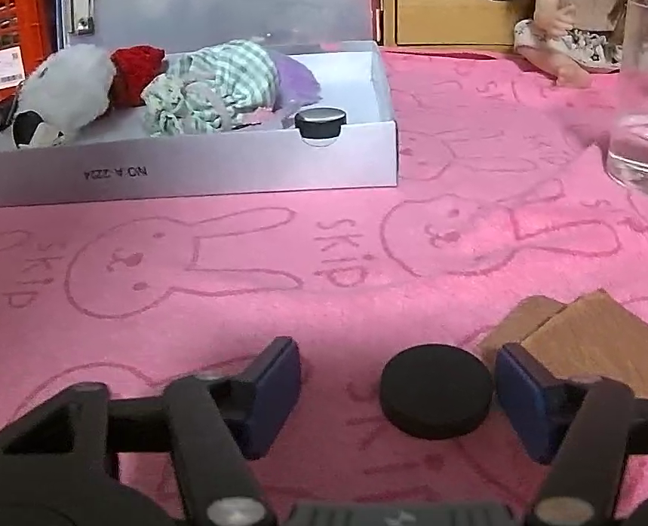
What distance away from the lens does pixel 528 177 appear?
294 millimetres

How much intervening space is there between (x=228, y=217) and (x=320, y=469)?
0.15 m

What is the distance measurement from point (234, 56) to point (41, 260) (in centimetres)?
17.1

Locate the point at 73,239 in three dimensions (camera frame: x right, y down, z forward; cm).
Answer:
(-12.5, -1.0, 26.0)

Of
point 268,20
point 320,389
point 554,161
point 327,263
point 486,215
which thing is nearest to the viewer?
point 320,389

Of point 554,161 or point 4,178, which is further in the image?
point 554,161

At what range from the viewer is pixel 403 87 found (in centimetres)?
44.7

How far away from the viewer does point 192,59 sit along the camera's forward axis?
1.099 ft

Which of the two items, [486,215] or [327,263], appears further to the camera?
[486,215]

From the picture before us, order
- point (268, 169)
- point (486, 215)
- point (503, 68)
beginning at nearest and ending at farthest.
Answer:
point (486, 215)
point (268, 169)
point (503, 68)

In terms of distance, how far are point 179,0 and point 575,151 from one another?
1.380 ft

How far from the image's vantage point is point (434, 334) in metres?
0.19

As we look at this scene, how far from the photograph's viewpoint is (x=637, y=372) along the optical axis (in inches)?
6.31

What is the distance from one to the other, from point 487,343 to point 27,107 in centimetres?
35.6

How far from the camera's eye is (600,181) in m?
0.28

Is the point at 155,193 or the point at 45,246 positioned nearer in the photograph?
the point at 45,246

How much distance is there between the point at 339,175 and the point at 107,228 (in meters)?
0.12

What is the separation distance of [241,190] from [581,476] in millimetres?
244

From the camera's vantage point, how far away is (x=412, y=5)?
21.48 inches

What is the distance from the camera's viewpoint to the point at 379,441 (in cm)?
15.4

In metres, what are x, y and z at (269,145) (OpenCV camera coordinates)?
(-0.027, -0.057, 0.270)

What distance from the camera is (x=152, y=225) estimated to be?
0.874 ft

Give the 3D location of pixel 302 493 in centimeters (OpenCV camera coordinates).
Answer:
(-0.7, 6.1, 14.1)
